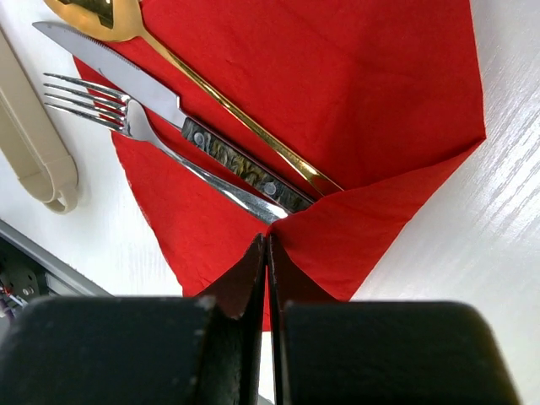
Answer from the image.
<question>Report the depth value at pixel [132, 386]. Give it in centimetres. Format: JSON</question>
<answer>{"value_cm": 2.9}</answer>
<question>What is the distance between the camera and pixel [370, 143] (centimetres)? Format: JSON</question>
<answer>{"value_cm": 14.0}</answer>
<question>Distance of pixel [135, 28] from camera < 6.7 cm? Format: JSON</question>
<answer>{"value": false}</answer>
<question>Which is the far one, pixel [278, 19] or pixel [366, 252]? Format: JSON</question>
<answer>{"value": "pixel [366, 252]"}</answer>
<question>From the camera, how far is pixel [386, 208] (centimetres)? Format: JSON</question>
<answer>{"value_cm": 14.3}</answer>
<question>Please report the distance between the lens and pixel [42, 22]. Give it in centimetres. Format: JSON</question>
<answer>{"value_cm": 19.4}</answer>
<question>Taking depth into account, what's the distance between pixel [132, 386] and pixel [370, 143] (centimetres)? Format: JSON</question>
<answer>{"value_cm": 13.0}</answer>
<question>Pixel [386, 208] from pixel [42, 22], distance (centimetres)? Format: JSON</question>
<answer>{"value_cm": 22.1}</answer>
